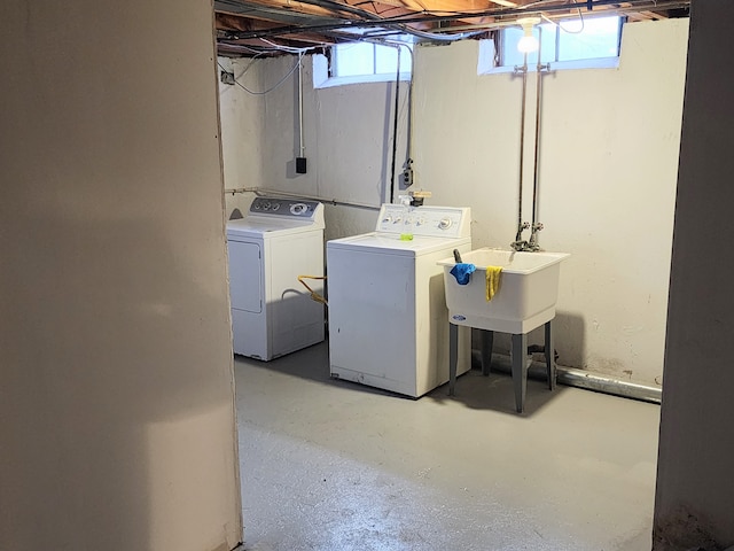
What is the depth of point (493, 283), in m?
3.24
